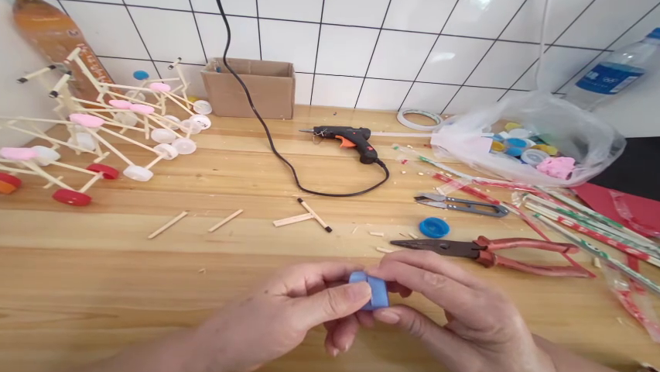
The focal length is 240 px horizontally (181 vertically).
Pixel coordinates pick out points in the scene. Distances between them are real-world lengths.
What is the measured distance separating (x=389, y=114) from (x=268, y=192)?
1.202 feet

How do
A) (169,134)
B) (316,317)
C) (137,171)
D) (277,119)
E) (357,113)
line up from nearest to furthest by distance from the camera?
(316,317)
(137,171)
(169,134)
(277,119)
(357,113)

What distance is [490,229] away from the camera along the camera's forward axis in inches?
13.16

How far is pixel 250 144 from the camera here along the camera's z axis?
15.28 inches

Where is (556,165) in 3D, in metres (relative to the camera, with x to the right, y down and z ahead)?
(0.352, -0.045, 0.406)

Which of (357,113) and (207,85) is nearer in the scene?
(207,85)

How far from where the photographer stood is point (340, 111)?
0.509m

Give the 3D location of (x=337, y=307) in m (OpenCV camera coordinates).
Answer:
(0.004, 0.101, 0.158)

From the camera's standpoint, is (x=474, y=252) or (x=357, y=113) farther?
(x=357, y=113)

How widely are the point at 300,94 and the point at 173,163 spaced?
0.311 metres

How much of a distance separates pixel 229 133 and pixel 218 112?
0.060 m

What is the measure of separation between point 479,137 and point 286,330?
46.2 cm

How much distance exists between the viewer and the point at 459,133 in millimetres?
444

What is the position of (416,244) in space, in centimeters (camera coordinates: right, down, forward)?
(9.6, 8.7, 28.5)

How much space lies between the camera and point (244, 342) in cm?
13.5

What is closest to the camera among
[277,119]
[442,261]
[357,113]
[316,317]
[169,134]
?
[316,317]

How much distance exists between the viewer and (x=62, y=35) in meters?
0.282

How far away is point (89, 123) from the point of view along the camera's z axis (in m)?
0.253

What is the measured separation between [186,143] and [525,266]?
466 mm

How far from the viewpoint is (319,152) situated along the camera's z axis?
39.5 centimetres

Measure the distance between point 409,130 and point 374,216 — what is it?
272mm

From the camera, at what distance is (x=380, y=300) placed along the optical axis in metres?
0.169

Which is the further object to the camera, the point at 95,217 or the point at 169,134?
the point at 169,134
